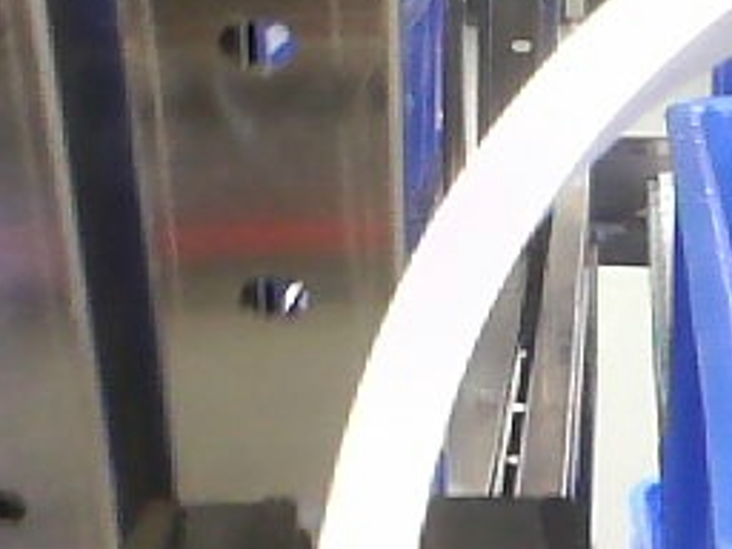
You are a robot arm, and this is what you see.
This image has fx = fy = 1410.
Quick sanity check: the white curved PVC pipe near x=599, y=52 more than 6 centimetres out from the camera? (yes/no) Yes
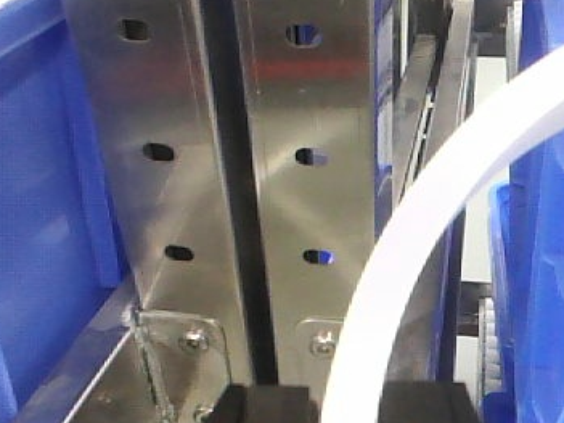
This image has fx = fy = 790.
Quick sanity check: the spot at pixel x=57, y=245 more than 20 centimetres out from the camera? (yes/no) Yes
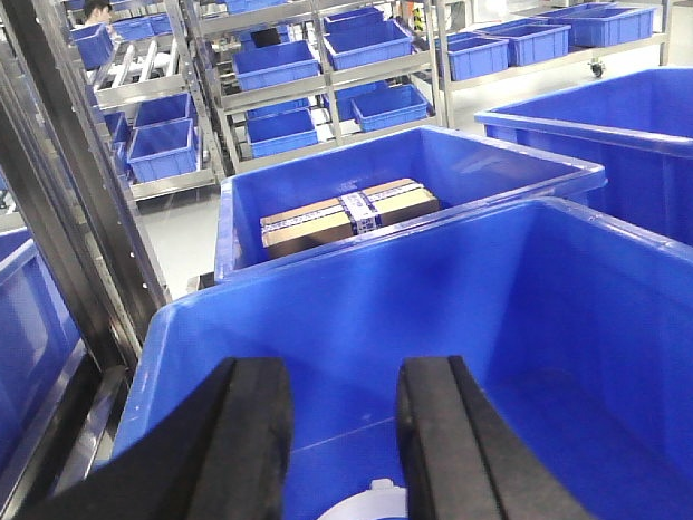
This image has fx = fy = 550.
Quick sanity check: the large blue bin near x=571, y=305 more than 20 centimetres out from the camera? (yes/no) Yes
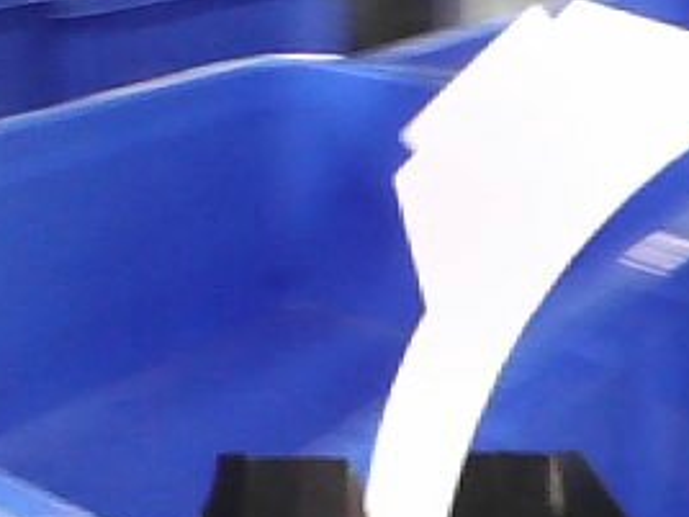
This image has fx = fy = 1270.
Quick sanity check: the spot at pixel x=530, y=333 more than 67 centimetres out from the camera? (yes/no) No
